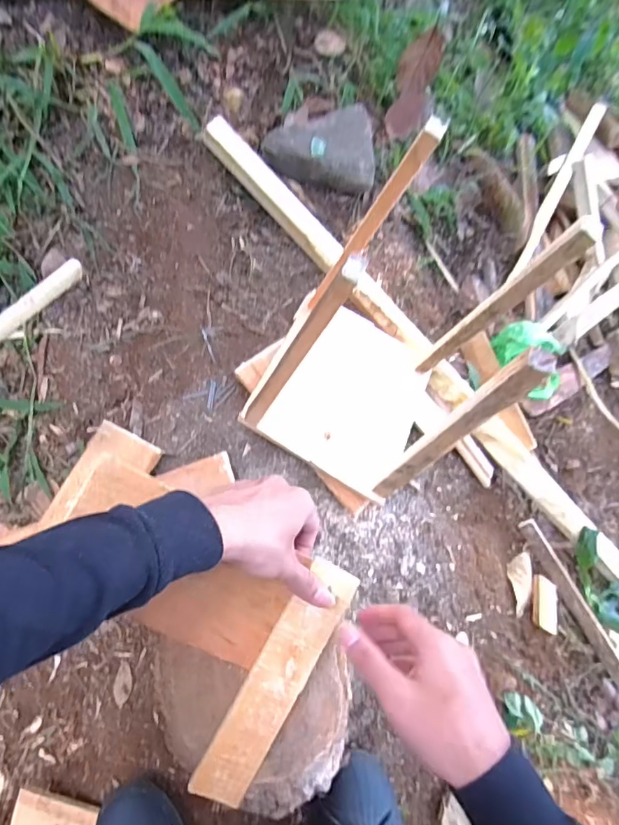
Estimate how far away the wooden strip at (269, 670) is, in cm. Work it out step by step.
Opposite edges: (339, 567), (210, 800)
Real span: about 22.3 cm
Span in the image = sqrt((339 - 210)^2 + (800 - 567)^2) = 266 px
Focal length: about 510 px
Distance from the camera = focal length * real span / span in the image = 510 * 22.3 / 266 = 42.8 cm
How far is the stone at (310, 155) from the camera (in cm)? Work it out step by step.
Opposite edges: (260, 149), (373, 149)
Real span: about 17.4 cm
Span in the image = 373 - 260 = 113 px
Distance from the camera = focal length * real span / span in the image = 510 * 17.4 / 113 = 78.5 cm
